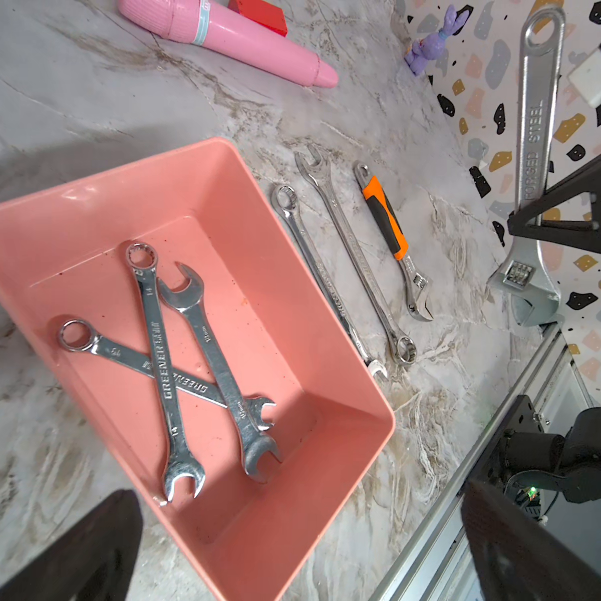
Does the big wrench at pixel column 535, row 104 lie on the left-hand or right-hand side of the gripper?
Right.
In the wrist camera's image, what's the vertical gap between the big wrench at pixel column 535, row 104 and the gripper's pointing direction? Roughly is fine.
4 inches up.
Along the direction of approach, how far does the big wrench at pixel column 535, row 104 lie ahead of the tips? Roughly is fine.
About 9 inches.
